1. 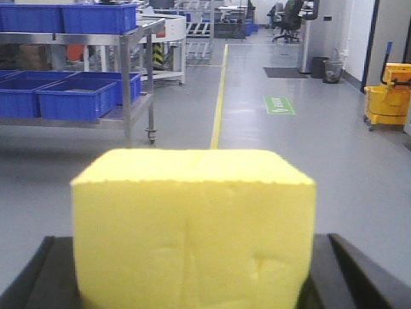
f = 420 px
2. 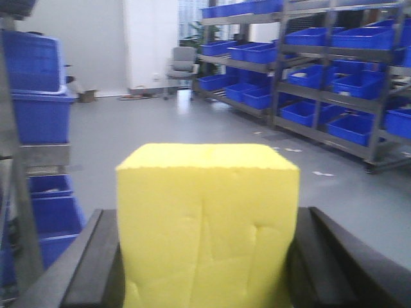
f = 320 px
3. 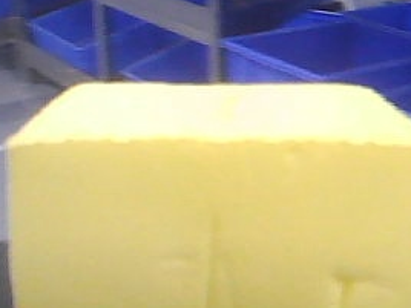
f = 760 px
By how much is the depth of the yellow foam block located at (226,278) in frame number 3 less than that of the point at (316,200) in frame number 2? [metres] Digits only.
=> 1.93
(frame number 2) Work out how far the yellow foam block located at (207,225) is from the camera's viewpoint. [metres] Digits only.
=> 0.09
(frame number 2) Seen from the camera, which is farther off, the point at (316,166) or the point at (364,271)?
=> point at (316,166)
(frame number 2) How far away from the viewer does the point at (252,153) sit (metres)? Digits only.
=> 0.10
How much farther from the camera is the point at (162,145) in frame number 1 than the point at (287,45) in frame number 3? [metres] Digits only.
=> 1.37
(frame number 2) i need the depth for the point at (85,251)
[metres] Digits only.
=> 0.09
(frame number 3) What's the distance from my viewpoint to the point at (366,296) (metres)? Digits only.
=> 0.09
